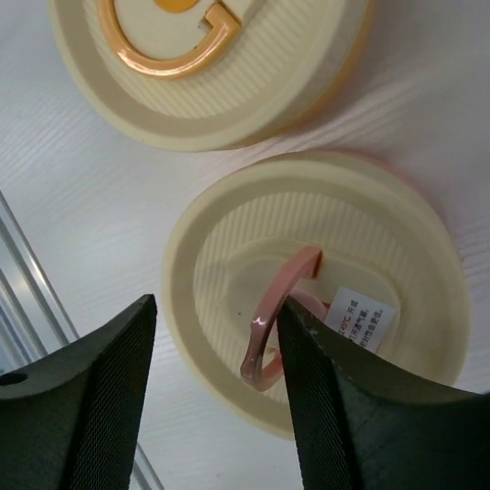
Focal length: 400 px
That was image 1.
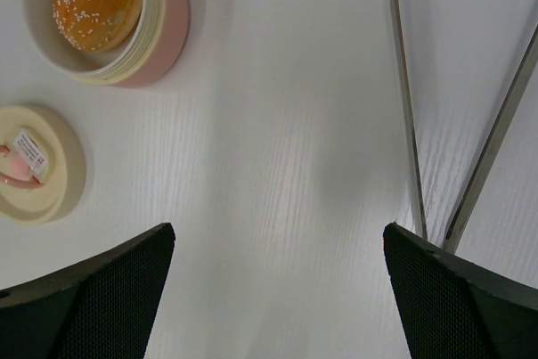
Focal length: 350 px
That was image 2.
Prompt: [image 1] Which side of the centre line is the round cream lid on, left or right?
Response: right

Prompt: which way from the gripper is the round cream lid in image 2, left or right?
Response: left

